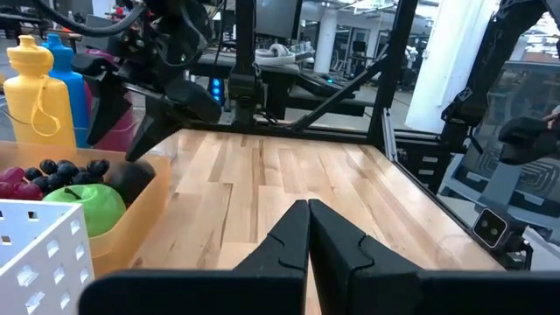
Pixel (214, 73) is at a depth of 1.030 metres.
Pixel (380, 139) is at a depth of 0.771 metres.
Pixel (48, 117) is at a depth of 0.402 metres.
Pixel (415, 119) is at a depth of 4.207 metres.
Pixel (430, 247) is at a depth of 0.385 metres.
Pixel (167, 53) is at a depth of 0.325 metres.
